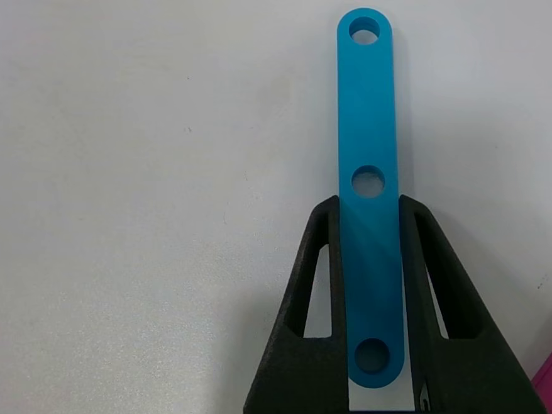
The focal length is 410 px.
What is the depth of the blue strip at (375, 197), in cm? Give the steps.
True size ≈ 1.6 cm
Endpoints: (339, 199), (398, 197)
Size in pixels = √((398 - 339)² + (199 - 197)²) = 59 px
Depth = focal length × true size / size in pixels = 410 × 1.6 / 59 = 11.1 cm
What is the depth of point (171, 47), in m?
0.121
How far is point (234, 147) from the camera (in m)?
0.117
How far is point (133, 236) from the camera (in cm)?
11.3
